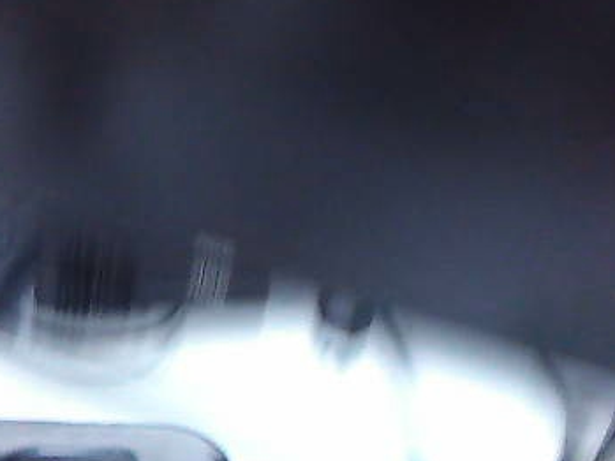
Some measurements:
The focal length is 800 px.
Out of the spot at (261, 36) and the spot at (143, 331), which one is the farther away?
(a) the spot at (143, 331)
(b) the spot at (261, 36)
a
which is nearer, the spot at (406, 240) or the spot at (14, 342)
(a) the spot at (406, 240)
(b) the spot at (14, 342)
a
How far away does the spot at (284, 380) sit from the point where this was shot?
(a) 24 centimetres
(b) 52 centimetres
b
Which one is more in the foreground, the spot at (427, 43) or the spot at (282, 447)?
(a) the spot at (282, 447)
(b) the spot at (427, 43)
b
Estimate the real-world distance between the spot at (406, 240) and the spot at (143, 331).
(a) 22 centimetres
(b) 10 centimetres
(c) 48 centimetres
(d) 5 centimetres
a
